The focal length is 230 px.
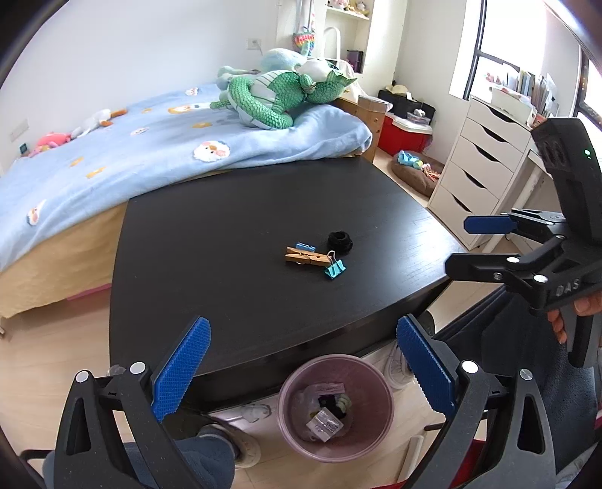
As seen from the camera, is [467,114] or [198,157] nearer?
[198,157]

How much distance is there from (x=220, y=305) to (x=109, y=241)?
1.396 feet

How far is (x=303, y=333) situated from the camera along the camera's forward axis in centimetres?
24.7

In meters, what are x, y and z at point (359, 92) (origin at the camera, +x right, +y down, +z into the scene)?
(0.357, -1.050, 1.198)

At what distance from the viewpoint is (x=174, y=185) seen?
42.2cm

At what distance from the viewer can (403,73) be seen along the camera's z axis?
1.342 meters

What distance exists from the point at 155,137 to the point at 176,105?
50.4cm

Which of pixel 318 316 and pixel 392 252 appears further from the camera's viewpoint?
pixel 392 252

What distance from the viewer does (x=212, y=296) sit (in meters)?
0.266

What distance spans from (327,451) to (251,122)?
0.756m

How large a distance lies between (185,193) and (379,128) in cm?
52.2

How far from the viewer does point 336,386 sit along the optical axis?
49.6 centimetres

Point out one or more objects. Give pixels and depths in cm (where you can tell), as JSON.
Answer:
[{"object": "pink trash bin", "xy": [336, 406], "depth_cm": 47.6}, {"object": "green plush dragon", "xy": [278, 94], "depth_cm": 50.4}, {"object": "black table", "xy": [211, 240], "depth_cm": 32.7}, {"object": "blue blanket", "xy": [112, 150]}, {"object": "red box", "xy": [405, 134], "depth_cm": 136.6}, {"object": "wooden clothespin", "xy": [306, 257], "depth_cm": 30.5}]

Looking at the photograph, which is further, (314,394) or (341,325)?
(314,394)

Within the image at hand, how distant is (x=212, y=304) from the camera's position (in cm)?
25.9

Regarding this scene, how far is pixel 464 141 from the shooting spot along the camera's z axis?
2.570ft

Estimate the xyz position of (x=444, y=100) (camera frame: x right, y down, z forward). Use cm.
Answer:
(104.5, -115.0, 120.1)

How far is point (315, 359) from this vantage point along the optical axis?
38.7 cm
